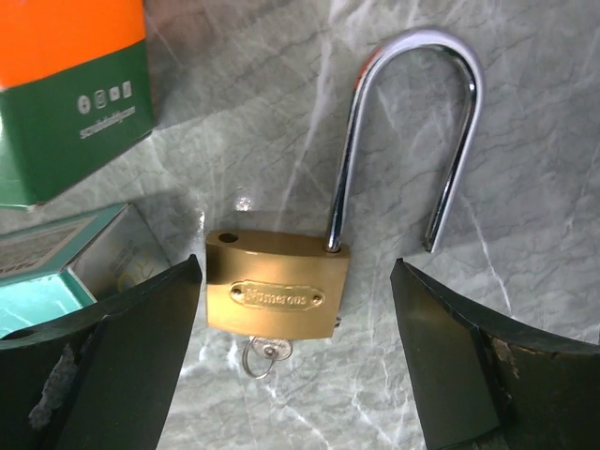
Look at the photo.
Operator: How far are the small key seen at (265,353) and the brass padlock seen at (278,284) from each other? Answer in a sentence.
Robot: The distance from the small key seen at (265,353) to the brass padlock seen at (278,284) is 6 cm.
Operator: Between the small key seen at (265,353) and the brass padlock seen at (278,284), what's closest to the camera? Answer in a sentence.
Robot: In this photo, of the small key seen at (265,353) and the brass padlock seen at (278,284), the one closer to the camera is the brass padlock.
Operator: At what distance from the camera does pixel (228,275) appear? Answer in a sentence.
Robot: Relative to the camera, pixel (228,275) sits at a depth of 15 cm.
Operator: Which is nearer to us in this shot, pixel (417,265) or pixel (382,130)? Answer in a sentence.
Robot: Comparing pixel (417,265) with pixel (382,130), the nearer to the camera is pixel (382,130).
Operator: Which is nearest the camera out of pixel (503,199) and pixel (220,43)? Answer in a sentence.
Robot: The nearer to the camera, of pixel (503,199) and pixel (220,43), is pixel (220,43).
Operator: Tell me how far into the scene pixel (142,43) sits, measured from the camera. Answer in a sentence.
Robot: Pixel (142,43) is at a depth of 11 cm.
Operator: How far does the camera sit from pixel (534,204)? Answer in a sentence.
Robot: The picture puts pixel (534,204) at a depth of 15 cm.
